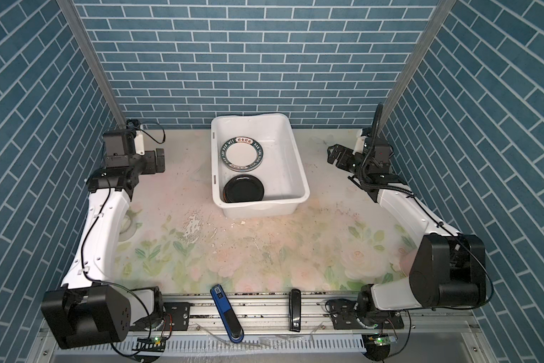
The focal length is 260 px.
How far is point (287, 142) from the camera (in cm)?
102.2
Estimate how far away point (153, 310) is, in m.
0.642
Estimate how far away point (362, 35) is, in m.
0.927
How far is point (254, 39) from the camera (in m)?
0.934
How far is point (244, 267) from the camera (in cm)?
84.5
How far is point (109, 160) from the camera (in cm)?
57.4
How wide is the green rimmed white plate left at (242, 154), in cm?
18.6
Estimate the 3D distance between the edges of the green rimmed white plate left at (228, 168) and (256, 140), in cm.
18.6
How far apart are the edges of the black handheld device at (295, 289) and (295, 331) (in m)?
0.104
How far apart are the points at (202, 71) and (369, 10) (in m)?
0.621
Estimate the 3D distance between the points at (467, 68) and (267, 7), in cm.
62.9
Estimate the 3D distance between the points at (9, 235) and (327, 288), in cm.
87.2
